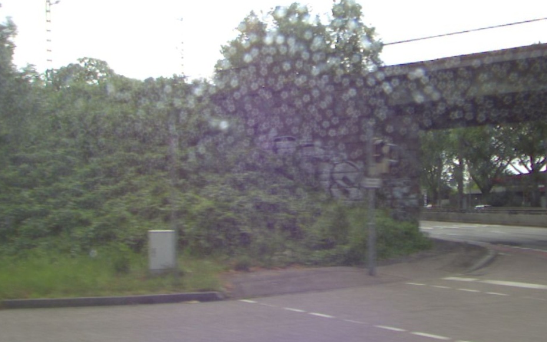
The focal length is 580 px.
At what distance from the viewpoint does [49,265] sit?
510 inches

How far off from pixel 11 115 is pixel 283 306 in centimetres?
1094

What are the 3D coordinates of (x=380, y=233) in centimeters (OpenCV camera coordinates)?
(340, 191, 1831)

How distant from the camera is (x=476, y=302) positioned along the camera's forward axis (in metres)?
9.83

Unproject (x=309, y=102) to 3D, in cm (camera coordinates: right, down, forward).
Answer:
(147, -267, 2404)

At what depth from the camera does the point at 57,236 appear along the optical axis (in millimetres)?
15672

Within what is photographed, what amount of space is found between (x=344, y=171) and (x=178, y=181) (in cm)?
681

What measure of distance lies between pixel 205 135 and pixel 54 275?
11735 millimetres

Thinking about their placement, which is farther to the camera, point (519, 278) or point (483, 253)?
point (483, 253)

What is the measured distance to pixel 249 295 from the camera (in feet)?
38.1

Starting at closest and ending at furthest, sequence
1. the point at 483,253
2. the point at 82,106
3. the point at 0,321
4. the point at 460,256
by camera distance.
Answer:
the point at 0,321
the point at 460,256
the point at 483,253
the point at 82,106

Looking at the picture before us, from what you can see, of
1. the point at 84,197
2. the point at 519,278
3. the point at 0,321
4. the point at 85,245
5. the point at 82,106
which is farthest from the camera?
the point at 82,106

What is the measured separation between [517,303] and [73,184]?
47.9ft

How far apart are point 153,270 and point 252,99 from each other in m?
13.4

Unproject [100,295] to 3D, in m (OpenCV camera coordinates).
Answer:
(-3.32, 2.29, 10.97)

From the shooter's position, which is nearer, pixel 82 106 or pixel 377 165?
pixel 377 165

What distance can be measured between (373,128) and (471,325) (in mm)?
15443

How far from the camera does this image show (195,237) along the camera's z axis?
646 inches

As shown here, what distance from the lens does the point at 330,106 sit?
23.6m

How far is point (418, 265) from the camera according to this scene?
15.7 metres

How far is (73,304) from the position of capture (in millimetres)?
10698

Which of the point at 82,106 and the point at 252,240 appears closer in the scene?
the point at 252,240

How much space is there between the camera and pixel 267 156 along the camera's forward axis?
24878 mm
